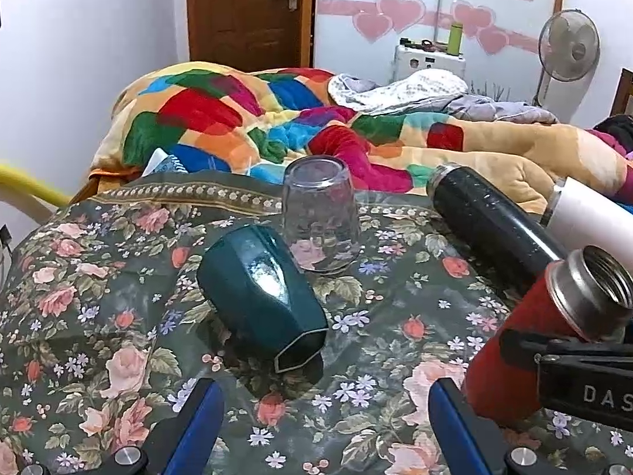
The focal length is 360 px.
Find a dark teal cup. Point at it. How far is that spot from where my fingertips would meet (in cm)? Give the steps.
Where the fingertips would meet: at (326, 386), depth ≈ 13.1 cm
Dark teal cup: at (249, 275), depth ≈ 21.7 cm
Ahead = object depth − fingertip depth = 21.7 − 13.1 = 8.6 cm
Right of the fingertips ≈ -4.7 cm
Down from the fingertips ≈ -4.5 cm
Distance = √(ahead² + right² + down²) = √(8.6² + (-4.7)² + (-4.5)²) = 10.8 cm
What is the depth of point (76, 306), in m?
0.296
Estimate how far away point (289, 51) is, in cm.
212.5
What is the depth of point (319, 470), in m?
0.192
